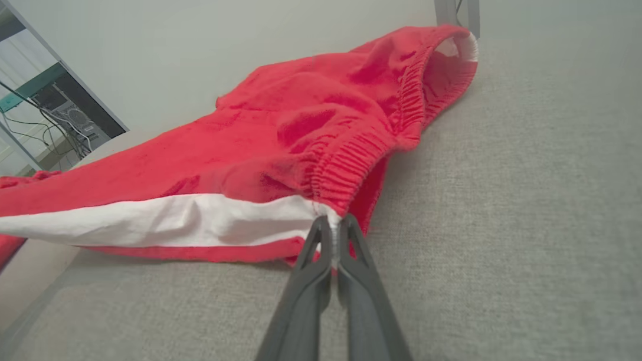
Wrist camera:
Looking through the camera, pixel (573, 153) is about 15.0 centimeters away.
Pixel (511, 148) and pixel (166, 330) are 23.7 centimeters apart.
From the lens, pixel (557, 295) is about 10.4 centimeters away.
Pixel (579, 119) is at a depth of 16.8 centimeters.
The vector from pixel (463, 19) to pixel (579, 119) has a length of 42.5 centimeters.
